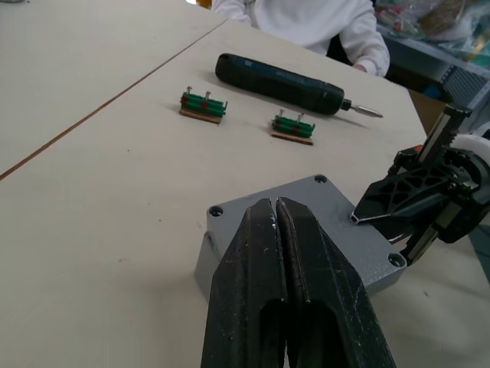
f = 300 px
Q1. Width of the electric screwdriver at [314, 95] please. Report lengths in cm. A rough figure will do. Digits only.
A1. 4

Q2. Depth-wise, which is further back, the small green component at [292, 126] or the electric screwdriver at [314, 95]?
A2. electric screwdriver

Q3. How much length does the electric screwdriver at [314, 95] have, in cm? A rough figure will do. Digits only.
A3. 23

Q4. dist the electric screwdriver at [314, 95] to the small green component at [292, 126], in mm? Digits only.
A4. 80

